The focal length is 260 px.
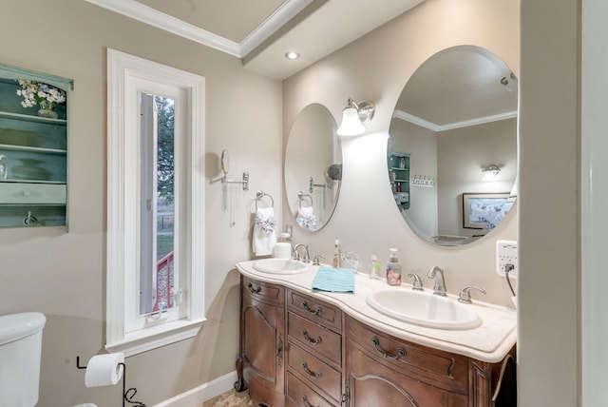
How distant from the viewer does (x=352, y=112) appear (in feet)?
5.71

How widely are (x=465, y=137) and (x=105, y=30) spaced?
218cm

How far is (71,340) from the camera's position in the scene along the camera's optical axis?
4.79ft

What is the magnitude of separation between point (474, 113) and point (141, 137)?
2.03 m

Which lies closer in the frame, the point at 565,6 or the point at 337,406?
the point at 565,6

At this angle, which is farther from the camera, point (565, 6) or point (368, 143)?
point (368, 143)

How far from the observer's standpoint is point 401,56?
156 centimetres

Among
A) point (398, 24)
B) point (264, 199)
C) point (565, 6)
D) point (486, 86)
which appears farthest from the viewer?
point (264, 199)

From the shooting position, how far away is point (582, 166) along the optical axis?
49 centimetres

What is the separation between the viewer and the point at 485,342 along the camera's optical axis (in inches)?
34.5

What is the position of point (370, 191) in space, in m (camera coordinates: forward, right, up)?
(1.74, 0.44, 0.08)

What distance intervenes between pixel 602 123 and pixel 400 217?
3.63 ft

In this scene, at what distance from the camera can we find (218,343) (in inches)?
79.6

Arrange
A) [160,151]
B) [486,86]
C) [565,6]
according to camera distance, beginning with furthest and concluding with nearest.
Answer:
[160,151]
[486,86]
[565,6]

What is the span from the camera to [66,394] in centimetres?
144

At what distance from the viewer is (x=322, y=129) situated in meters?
2.09

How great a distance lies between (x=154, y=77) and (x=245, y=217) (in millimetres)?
1185

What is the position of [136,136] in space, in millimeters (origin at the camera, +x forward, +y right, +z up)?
(1749, -1122, 448)

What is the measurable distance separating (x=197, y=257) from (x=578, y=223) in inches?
77.2

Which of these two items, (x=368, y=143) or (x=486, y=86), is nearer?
(x=486, y=86)

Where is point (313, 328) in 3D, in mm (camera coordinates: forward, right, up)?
(1415, 54, -676)

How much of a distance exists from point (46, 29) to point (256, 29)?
3.97 ft

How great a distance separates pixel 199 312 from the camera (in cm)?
192
